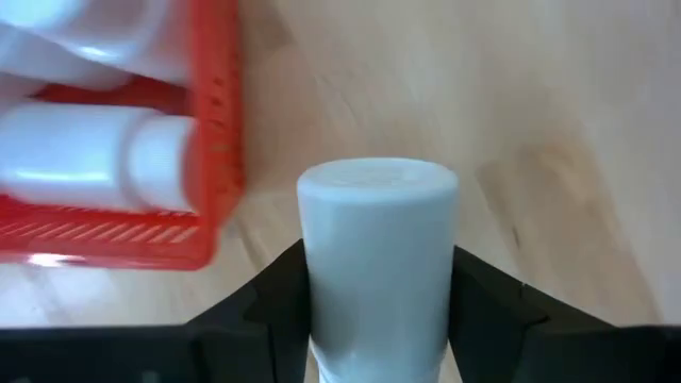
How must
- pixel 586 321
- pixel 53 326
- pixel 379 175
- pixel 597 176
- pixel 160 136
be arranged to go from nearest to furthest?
pixel 586 321
pixel 379 175
pixel 160 136
pixel 597 176
pixel 53 326

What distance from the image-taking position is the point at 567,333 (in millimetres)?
51

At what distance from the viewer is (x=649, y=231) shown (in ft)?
0.457

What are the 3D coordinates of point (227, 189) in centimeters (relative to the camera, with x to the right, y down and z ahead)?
(-4.3, -0.2, 12.8)

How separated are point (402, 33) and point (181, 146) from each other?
3.83 inches

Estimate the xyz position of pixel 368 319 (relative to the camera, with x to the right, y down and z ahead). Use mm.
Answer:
(6, 29, 81)

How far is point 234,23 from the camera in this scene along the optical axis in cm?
14.4

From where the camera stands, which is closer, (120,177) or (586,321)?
(586,321)

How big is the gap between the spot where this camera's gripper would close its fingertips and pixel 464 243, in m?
0.058

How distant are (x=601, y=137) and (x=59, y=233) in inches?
8.19

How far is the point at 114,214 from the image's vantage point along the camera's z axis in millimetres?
127

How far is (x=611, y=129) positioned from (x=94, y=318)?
0.257 metres

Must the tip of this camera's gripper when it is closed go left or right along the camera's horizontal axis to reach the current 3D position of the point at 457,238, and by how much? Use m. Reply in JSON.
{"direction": "right", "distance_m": 0.039}

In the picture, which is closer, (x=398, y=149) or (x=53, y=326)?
(x=398, y=149)

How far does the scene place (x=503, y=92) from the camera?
0.140 metres

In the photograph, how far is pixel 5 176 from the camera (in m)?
0.121

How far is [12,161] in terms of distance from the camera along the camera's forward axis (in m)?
0.120

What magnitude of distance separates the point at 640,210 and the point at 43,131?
0.744ft

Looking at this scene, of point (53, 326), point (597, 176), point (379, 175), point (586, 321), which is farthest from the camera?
point (53, 326)

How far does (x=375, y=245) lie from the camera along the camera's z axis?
7.5cm

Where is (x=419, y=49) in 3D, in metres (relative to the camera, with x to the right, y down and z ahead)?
(0.031, -0.060, 0.142)

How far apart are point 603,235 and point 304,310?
0.430 ft

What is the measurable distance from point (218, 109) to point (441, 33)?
93mm

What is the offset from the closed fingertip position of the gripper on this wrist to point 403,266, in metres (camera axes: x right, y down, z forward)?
(0.003, -0.003, -0.032)

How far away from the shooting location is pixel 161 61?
115mm

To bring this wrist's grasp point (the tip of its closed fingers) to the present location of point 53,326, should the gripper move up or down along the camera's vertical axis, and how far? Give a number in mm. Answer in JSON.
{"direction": "down", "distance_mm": 51}
